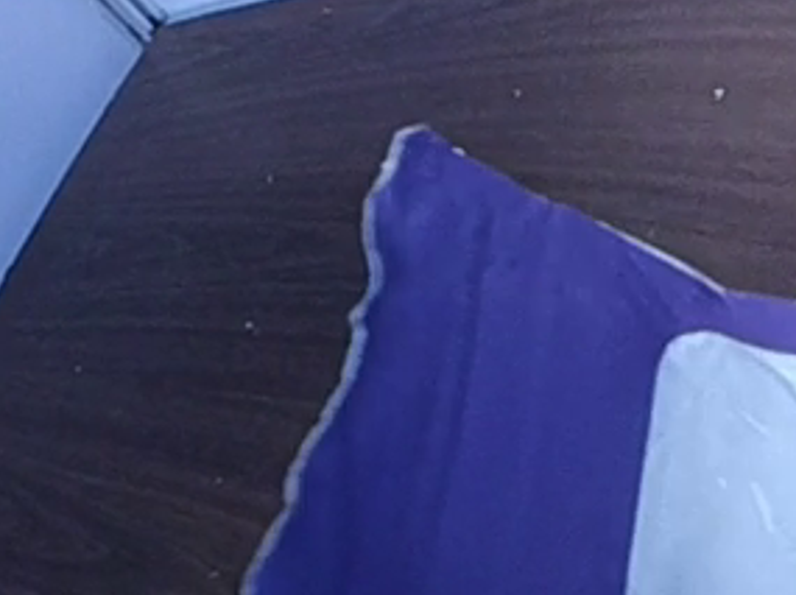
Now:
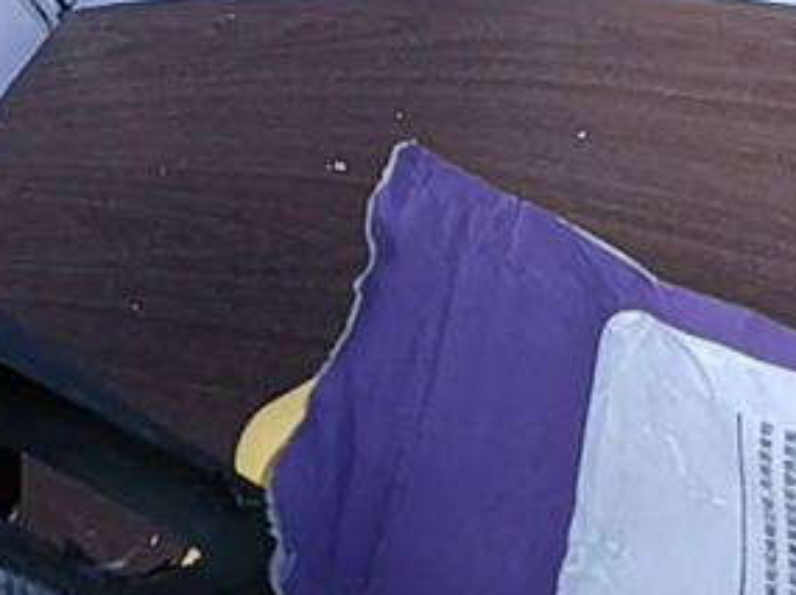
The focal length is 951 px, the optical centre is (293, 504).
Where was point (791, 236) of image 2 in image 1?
out of view
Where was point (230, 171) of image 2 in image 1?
[341, 171]
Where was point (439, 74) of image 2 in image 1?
[556, 44]
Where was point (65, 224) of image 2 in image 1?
[171, 244]
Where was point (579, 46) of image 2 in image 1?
out of view
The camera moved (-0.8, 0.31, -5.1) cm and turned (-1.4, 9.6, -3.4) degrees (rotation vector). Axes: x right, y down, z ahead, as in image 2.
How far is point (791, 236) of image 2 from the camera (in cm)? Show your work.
Match in image 1: out of view, so can't triangulate
Estimated depth ≈ 38.8 cm
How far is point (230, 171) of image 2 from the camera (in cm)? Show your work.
Match in image 1: (341, 171)
Lens distortion: too large to triangulate
Estimated depth ≈ 55.2 cm
